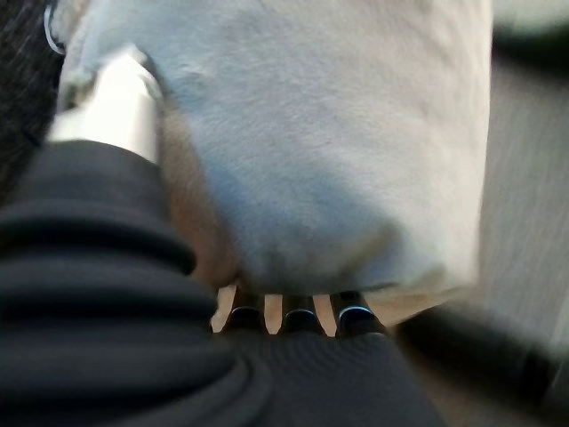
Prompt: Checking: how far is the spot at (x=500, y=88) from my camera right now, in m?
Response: 0.300 m.

